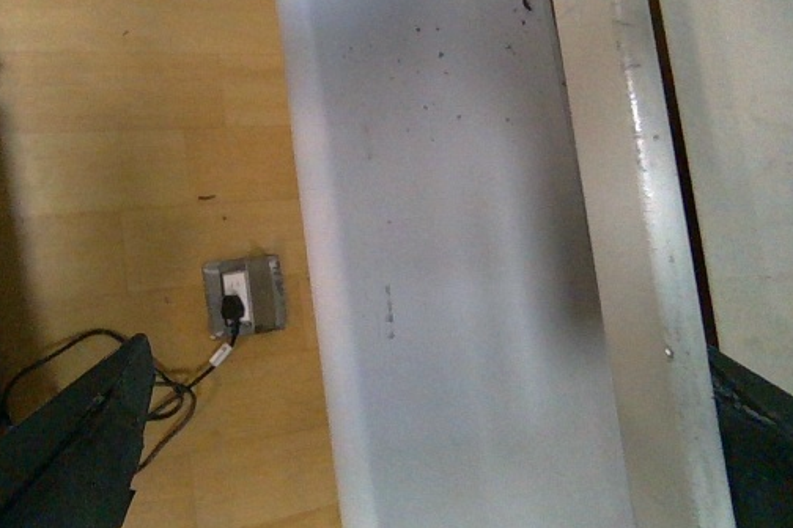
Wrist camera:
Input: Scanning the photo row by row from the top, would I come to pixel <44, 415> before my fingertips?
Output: No.
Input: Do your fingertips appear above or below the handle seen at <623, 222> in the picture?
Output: In the picture, the fingertips are below the handle seen at <623, 222>.
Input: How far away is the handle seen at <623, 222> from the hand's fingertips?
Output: It measures 0.040 meters.
